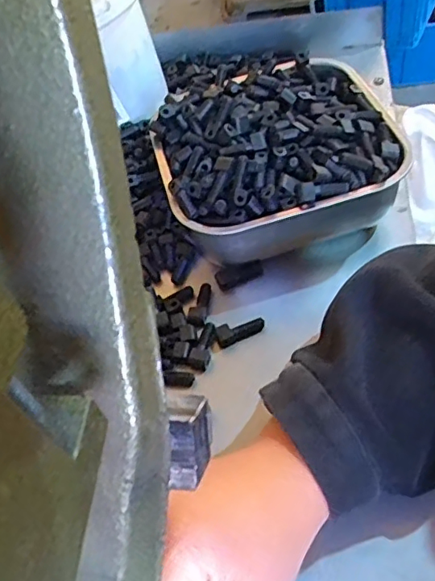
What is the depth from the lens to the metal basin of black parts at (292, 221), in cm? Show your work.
Edges: (182, 224), (391, 112)
Physical size across the line of sight ≈ 19.1 cm
Apparent size = √((391 - 182)² + (224 - 112)²) = 237 px
Focal length ≈ 550 px
Depth = focal length · physical size / apparent size = 550 · 19.1 / 237 = 44.3 cm
